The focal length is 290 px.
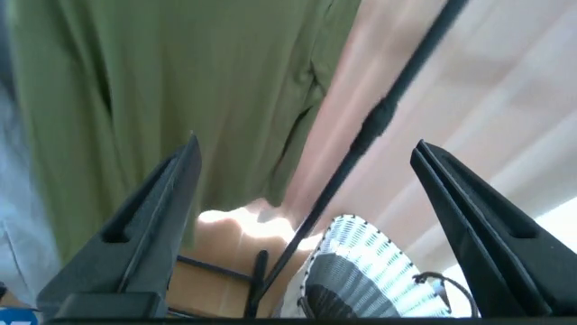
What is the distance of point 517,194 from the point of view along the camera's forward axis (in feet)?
2.583

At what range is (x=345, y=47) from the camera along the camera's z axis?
23.93 inches

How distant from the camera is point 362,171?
2.925 feet

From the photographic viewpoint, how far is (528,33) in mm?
555
